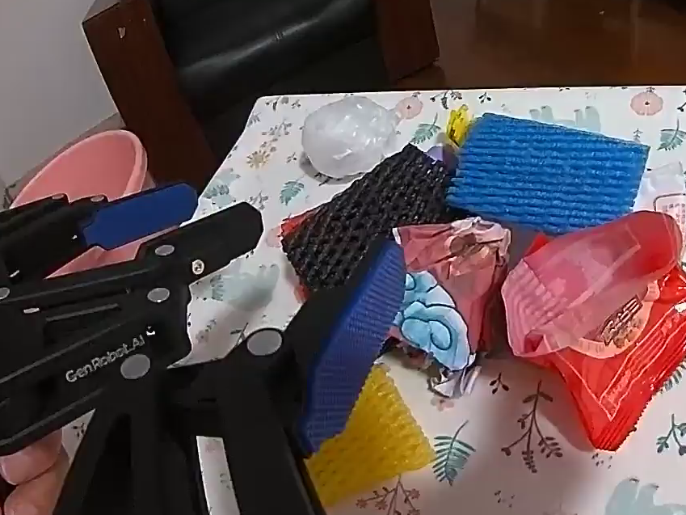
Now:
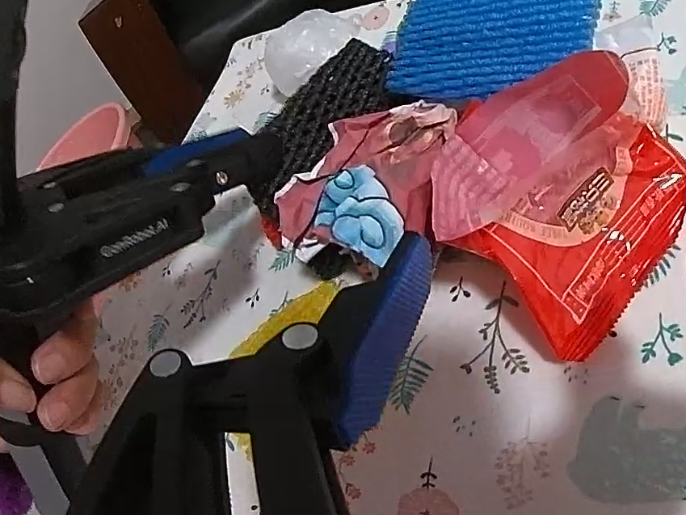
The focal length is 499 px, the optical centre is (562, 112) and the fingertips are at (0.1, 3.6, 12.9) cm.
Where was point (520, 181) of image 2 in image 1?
[569, 303]
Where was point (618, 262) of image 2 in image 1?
[641, 372]
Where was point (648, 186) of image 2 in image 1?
[669, 310]
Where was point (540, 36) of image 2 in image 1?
[595, 180]
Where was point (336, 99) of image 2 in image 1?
[391, 201]
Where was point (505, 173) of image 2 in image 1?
[558, 295]
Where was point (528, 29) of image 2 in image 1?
[586, 172]
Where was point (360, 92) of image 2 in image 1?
[415, 197]
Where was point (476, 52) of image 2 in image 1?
[537, 185]
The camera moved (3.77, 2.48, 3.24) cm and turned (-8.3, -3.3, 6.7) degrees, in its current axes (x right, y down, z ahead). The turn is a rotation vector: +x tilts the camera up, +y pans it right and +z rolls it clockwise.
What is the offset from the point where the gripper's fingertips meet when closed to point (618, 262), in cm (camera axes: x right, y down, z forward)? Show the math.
Same point in image 1: (641, 372)
Lens distortion: too large to triangulate
Depth ≈ 17.6 cm
Right of the camera ≈ 2.0 cm
Down from the camera ≈ 5.5 cm
From the fingertips = (right, down, depth) - fingertips = (2.0, 5.5, 17.6) - (0.1, 3.6, 12.9) = (1.9, 1.9, 4.7) cm
Is that point where the fingertips would close? no
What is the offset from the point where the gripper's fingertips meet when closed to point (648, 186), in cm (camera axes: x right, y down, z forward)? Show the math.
Same point in image 1: (669, 310)
Lens distortion: too large to triangulate
Depth ≈ 19.2 cm
Right of the camera = (x - centre x) * depth / focal length = (648 - 562) * 19.2 / 499 = 3.3 cm
Down from the camera = (y - centre y) * depth / focal length = (186 - 112) * 19.2 / 499 = 2.8 cm
From the fingertips = (right, down, depth) - fingertips = (3.3, 2.8, 19.2) - (0.1, 3.6, 12.9) = (3.2, -0.8, 6.3) cm
Is that point where the fingertips would close? no
